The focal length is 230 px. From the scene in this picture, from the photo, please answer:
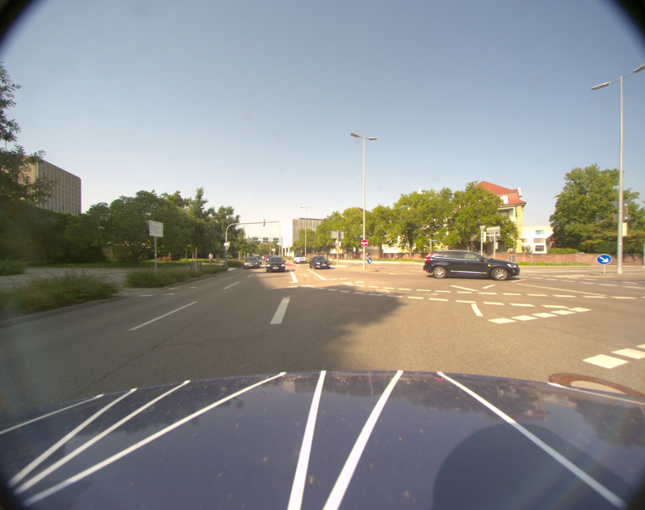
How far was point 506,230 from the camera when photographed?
49.6 m

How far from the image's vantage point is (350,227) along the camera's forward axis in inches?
3119

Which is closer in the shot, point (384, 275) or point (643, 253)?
point (384, 275)

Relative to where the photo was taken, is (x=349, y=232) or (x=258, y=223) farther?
(x=349, y=232)

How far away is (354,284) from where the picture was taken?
483 inches

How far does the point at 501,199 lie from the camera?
165 feet

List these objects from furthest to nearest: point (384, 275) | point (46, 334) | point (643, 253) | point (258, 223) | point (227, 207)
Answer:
point (227, 207), point (643, 253), point (258, 223), point (384, 275), point (46, 334)

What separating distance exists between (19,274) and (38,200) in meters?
15.5

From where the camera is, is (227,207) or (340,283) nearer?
(340,283)

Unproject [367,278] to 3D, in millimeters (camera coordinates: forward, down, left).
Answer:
(14952, 1386, -2881)

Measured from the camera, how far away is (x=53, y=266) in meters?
21.0

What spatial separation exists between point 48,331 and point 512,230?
68983 millimetres

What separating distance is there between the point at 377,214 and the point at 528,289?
192 feet

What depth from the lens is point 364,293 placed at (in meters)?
9.43

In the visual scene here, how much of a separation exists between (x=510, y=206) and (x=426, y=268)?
6247cm

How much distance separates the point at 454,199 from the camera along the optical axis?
57.2m

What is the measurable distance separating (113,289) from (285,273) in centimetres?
1337

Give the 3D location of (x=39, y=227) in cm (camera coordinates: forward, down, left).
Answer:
(2155, -284, 2705)

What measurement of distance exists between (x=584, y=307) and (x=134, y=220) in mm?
29056

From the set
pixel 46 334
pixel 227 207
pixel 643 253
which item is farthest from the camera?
pixel 227 207

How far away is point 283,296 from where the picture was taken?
9.01 metres

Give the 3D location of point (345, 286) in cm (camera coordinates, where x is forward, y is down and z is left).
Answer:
(1157, 147, -109)

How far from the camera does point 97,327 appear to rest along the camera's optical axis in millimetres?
5558
